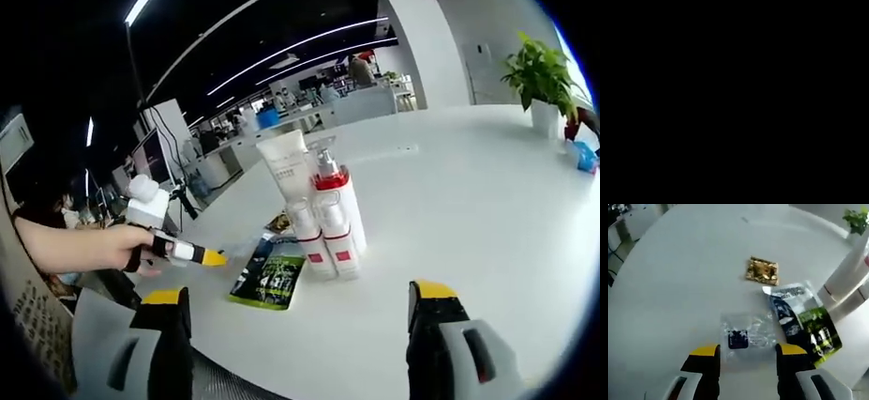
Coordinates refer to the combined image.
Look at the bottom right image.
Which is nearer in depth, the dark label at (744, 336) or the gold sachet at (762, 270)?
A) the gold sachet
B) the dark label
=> B
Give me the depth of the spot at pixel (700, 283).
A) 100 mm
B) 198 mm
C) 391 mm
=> B
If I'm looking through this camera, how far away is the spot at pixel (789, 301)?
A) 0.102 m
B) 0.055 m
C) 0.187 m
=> C
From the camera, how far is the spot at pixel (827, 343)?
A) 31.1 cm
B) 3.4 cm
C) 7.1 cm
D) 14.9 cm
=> D
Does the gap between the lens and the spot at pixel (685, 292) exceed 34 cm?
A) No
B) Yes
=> A
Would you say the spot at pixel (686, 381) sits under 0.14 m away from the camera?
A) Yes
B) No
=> A
